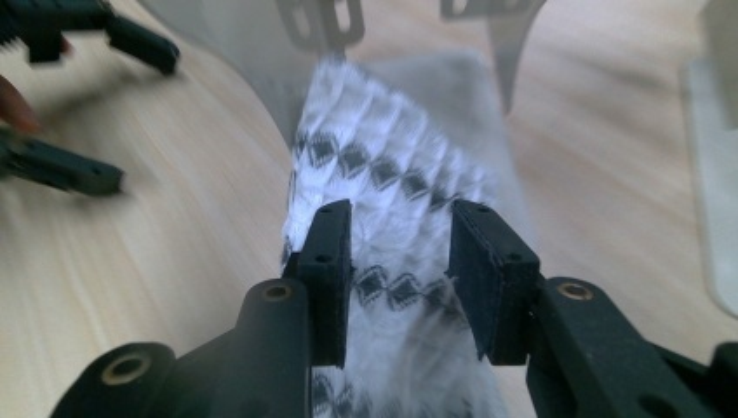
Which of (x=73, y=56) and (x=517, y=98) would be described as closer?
(x=517, y=98)

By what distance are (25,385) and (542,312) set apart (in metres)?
0.195

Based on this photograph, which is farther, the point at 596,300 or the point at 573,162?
the point at 573,162

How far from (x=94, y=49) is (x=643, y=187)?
0.359 meters

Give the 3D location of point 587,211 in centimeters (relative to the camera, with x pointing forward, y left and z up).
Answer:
(15.7, -9.1, -0.1)

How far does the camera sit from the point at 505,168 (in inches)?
6.83

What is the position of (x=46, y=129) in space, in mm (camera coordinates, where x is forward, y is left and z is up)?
(237, 204, 50)

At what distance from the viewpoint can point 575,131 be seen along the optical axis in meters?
0.179

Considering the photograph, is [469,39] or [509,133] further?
[469,39]

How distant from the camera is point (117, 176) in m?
0.185

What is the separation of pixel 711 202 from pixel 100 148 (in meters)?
0.306

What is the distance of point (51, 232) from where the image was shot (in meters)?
0.192

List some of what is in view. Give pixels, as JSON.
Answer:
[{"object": "rack", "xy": [227, 42]}]

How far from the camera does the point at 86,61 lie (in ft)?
0.894

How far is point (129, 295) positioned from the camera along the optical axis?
16.6 centimetres

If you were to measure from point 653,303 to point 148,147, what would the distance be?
0.252 metres

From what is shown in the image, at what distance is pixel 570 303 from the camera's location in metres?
0.064

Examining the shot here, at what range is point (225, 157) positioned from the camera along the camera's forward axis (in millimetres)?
203
